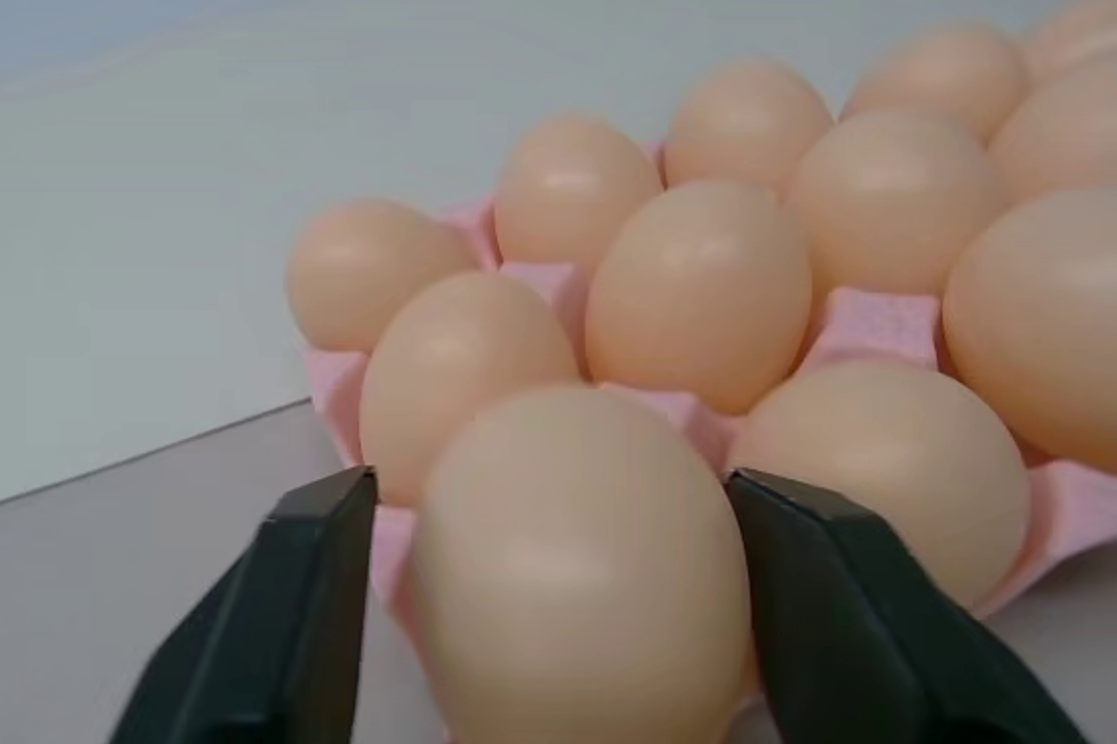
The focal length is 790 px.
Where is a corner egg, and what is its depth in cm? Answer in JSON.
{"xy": [580, 592], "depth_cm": 8.2}
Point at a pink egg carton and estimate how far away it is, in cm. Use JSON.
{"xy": [869, 321], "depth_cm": 13.1}
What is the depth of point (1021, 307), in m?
0.117
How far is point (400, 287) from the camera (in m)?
0.157
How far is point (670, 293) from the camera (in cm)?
13.4
